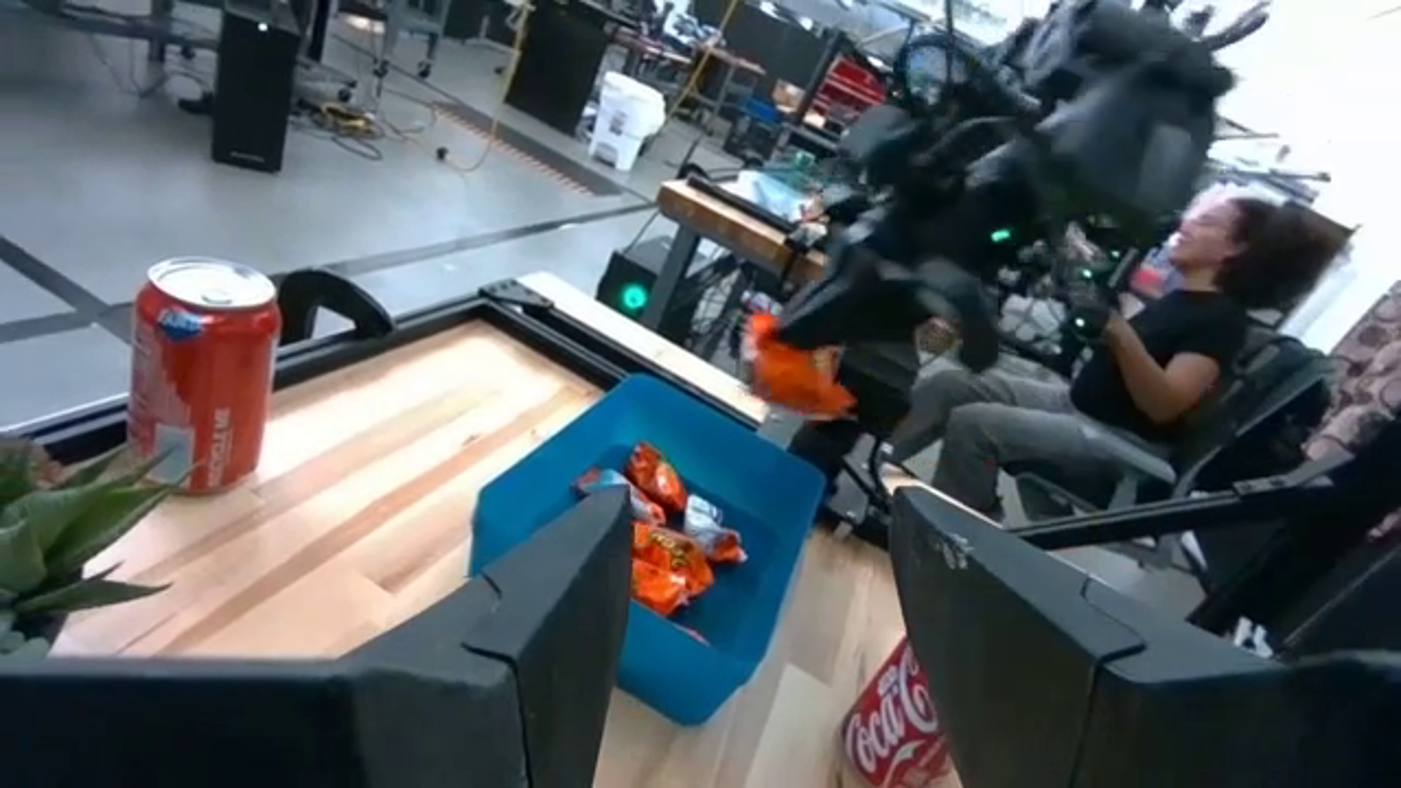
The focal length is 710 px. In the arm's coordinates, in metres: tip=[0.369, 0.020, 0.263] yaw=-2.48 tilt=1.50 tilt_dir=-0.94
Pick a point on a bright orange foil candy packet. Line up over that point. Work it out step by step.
Bright orange foil candy packet: at (795, 373)
Going straight down, the gripper lands: below the picture
Gap right in the picture ≈ 0.074 m
Gap up in the picture ≈ 0.284 m
Picture right, in the arm's axes = (cos(yaw), sin(yaw)) = (cos(-2.48), sin(-2.48)) = (-0.789, -0.614)
Picture up, in the arm's axes = (-sin(yaw), cos(yaw)) = (0.614, -0.789)
Move = gap right · picture right + gap up · picture up = 0.074 · (-0.789, -0.614) + 0.284 · (0.614, -0.789) = (0.116, -0.270) m
Goal = tip + move = (0.369, 0.020) + (0.116, -0.270) = (0.485, -0.250) m
Distance to move = √(0.116² + (-0.270)²) = 0.294 m
Lined up already (within 0.02 m)? 0.294 ≥ 0.02, so no
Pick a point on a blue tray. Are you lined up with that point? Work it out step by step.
Blue tray: at (684, 675)
Going straight down, the gripper lands: below the picture
Gap right in the picture ≈ 0.072 m
Gap up in the picture ≈ 0.199 m
Picture right, in the arm's axes = (cos(yaw), sin(yaw)) = (cos(-2.48), sin(-2.48)) = (-0.789, -0.614)
Picture up, in the arm's axes = (-sin(yaw), cos(yaw)) = (0.614, -0.789)
Move = gap right · picture right + gap up · picture up = 0.072 · (-0.789, -0.614) + 0.199 · (0.614, -0.789) = (0.065, -0.201) m
Goal = tip + move = (0.369, 0.020) + (0.065, -0.201) = (0.434, -0.181) m
Distance to move = √(0.065² + (-0.201)²) = 0.211 m
Lined up (within 0.02 m)? 0.211 ≥ 0.02, so no
